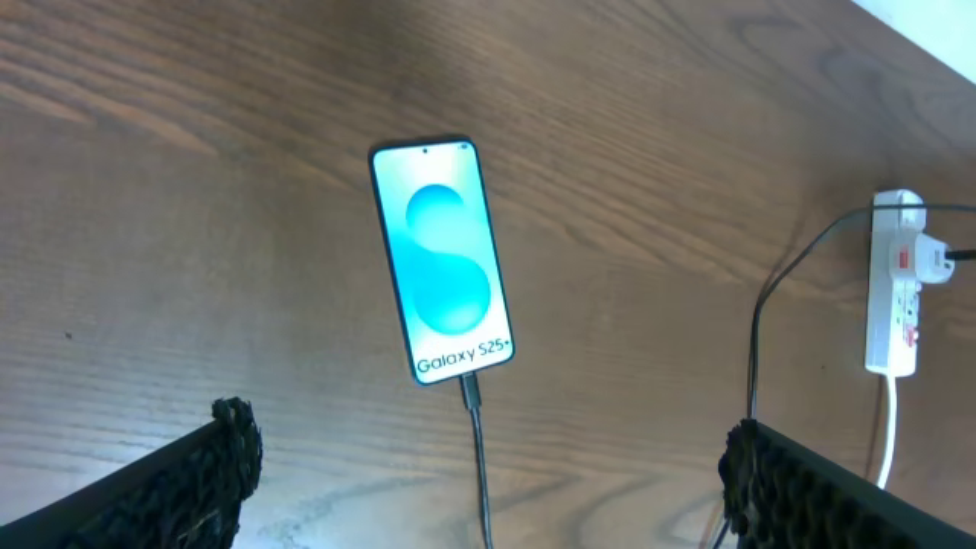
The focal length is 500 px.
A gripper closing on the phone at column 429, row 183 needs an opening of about 74 mm.
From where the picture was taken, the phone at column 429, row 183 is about 328 mm away.
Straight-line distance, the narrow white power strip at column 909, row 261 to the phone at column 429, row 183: 509 mm.
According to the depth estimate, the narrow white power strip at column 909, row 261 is 508 mm from the camera.
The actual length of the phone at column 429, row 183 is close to 161 mm.
